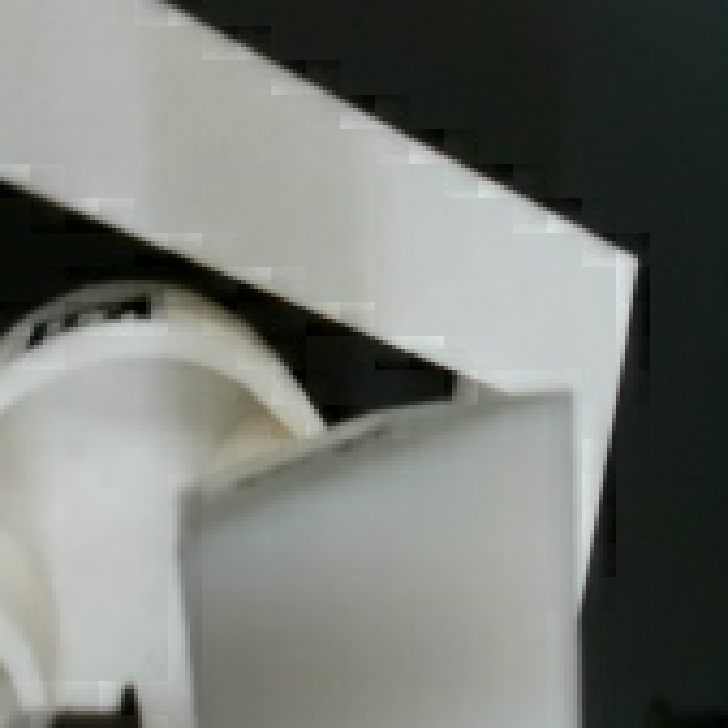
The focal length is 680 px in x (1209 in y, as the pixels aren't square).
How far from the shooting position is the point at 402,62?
144mm

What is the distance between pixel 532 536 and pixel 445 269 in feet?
0.21

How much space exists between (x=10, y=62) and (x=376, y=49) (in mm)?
71

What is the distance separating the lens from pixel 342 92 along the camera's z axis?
141 millimetres

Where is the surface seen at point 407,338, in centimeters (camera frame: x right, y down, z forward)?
(0.8, -0.3, 11.9)

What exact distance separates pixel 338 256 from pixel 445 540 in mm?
61

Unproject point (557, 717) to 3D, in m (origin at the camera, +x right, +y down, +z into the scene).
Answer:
(0.018, 0.018, 0.062)

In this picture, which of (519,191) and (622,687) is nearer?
(519,191)

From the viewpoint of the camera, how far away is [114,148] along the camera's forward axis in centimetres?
10.0

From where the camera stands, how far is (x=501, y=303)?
0.12 meters

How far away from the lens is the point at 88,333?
10.7 cm

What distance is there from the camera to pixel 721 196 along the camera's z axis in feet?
0.57

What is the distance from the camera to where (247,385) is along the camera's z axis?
116 mm

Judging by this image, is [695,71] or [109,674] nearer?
[109,674]

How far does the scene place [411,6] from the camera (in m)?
0.14

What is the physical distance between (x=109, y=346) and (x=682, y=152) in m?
0.14

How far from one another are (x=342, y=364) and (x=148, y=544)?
4.5cm

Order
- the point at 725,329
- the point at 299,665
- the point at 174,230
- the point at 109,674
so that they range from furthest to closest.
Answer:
1. the point at 725,329
2. the point at 109,674
3. the point at 174,230
4. the point at 299,665

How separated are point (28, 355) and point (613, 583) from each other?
5.57 inches

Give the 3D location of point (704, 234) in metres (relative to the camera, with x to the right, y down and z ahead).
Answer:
(0.085, -0.018, 0.174)

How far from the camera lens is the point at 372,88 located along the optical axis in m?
0.14

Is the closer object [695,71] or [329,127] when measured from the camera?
[329,127]

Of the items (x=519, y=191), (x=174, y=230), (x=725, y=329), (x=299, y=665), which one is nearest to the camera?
(x=299, y=665)
